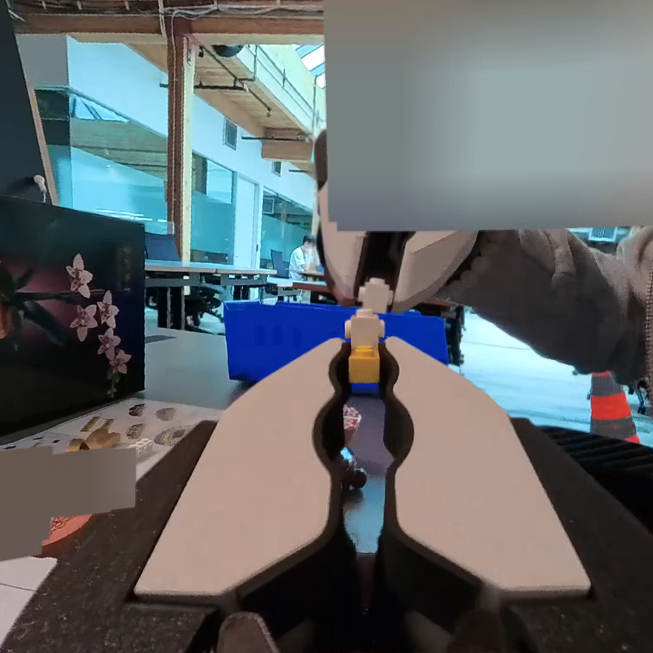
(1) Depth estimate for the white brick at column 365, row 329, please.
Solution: 5.0 inches.
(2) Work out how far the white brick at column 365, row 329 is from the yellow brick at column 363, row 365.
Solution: 0.5 inches.
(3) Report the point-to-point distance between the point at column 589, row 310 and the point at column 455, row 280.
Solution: 4.2 inches.
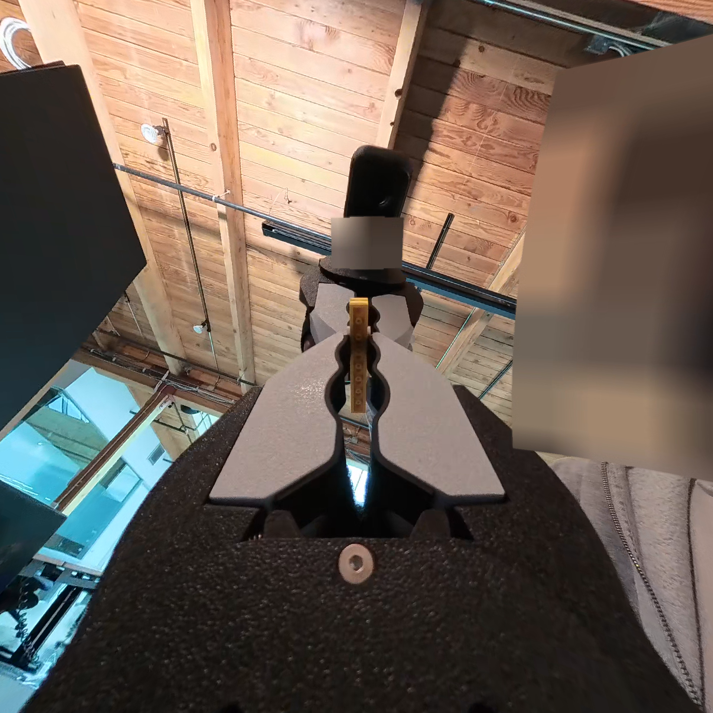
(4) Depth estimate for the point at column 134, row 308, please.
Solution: 167.9 inches.
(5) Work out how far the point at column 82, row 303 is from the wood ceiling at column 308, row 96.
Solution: 96.9 inches.
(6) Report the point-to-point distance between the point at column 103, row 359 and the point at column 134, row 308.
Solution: 47.5 inches.
